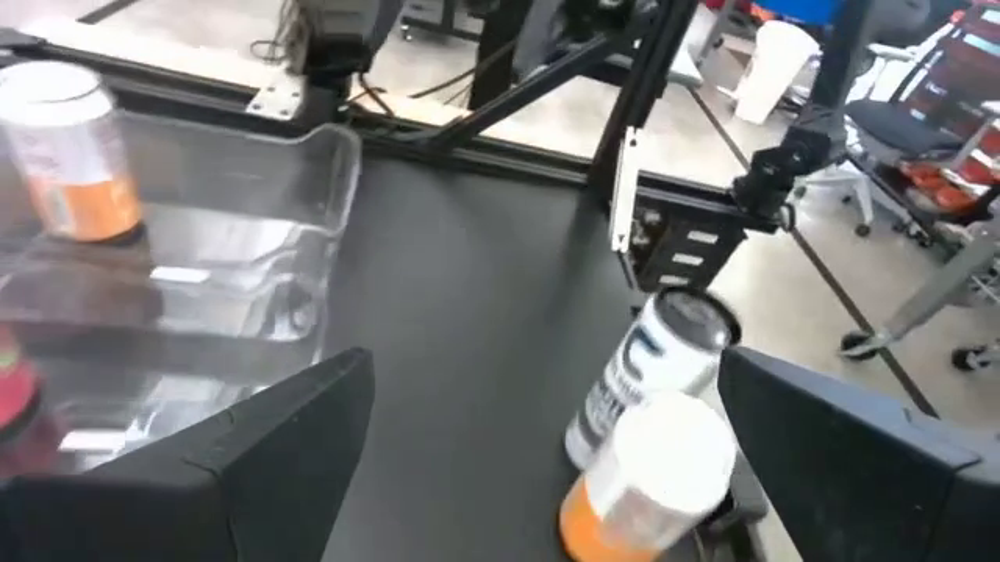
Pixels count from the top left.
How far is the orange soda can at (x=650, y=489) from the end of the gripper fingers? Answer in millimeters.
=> My estimate: 182 mm.
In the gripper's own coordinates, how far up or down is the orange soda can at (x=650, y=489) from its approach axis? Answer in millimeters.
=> The gripper should go 130 mm down.
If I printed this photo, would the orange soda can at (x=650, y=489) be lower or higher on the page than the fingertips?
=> The orange soda can at (x=650, y=489) is lower in the photo.
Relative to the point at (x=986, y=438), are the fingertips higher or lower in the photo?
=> In the photo, the fingertips appear higher than the point at (x=986, y=438).
